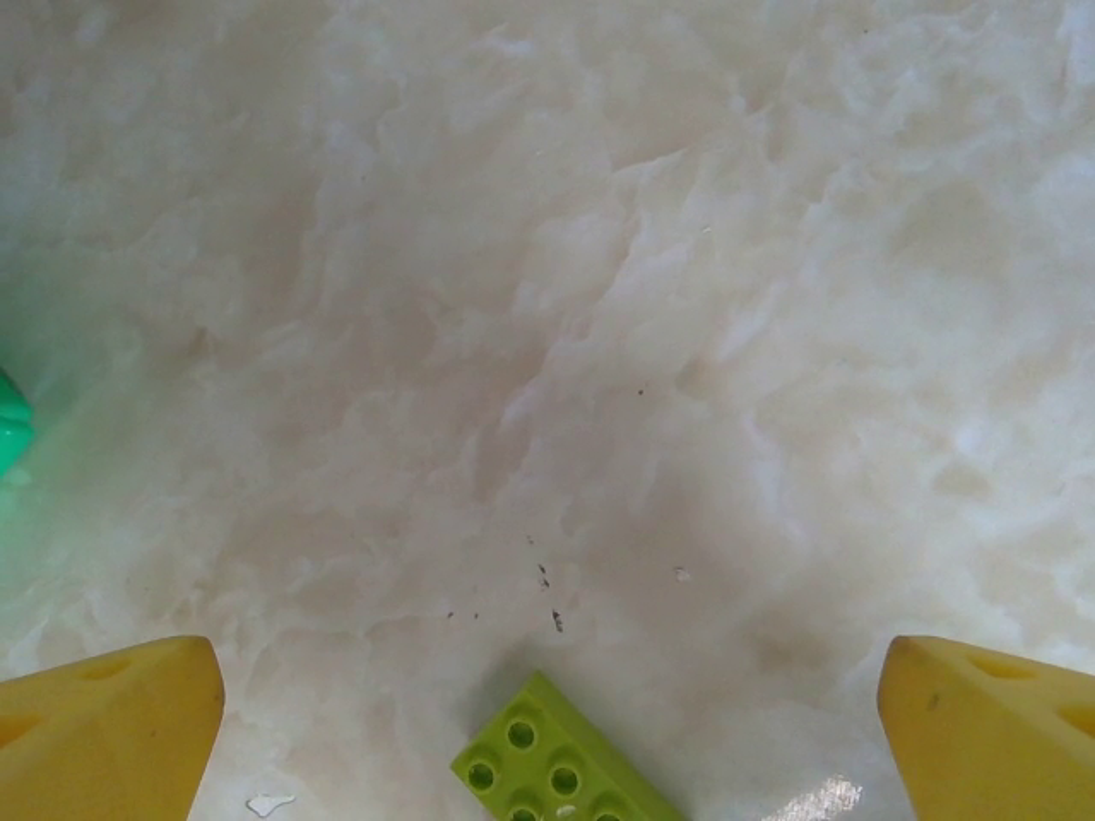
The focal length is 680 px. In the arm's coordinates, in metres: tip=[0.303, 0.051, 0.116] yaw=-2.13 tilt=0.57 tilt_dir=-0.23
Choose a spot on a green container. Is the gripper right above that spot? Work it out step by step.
Green container: at (17, 431)
Spot straight below the gripper: (624, 567)
Gap right in the image ≈ -0.186 m
Gap up in the image ≈ 0.042 m
Image right, in the arm's axes = (cos(yaw), sin(yaw)) = (cos(-2.13), sin(-2.13)) = (-0.531, -0.848)
Image up, in the arm's axes = (-sin(yaw), cos(yaw)) = (0.848, -0.531)
Move = gap right × image right + gap up × image up = -0.186 × (-0.531, -0.848) + 0.042 × (0.848, -0.531) = (0.134, 0.135) m
Goal = tip + move = (0.303, 0.051) + (0.134, 0.135) = (0.437, 0.186) m
Length of the move = √(0.134² + 0.135²) = 0.190 m
Lined up (within 0.02 m)? 0.190 ≥ 0.02, so no
